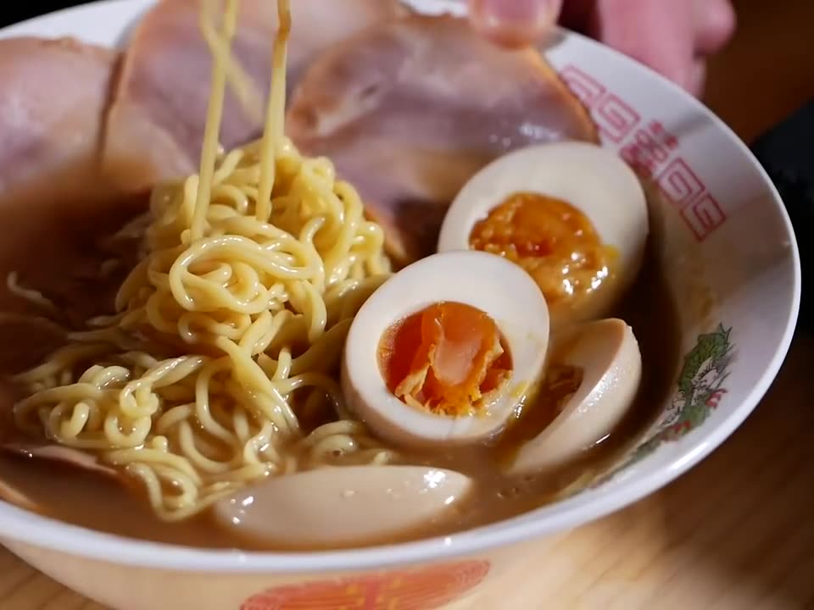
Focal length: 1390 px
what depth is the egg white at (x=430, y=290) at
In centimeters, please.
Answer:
29.9 centimeters
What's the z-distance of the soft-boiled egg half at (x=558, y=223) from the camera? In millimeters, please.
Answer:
326 millimeters
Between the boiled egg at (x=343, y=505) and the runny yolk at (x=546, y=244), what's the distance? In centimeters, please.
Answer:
9.5 centimeters
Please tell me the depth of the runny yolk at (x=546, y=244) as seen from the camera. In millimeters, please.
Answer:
324 millimeters
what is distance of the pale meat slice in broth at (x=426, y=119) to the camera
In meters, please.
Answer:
0.358 meters
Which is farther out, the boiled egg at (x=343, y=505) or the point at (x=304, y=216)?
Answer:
the point at (x=304, y=216)
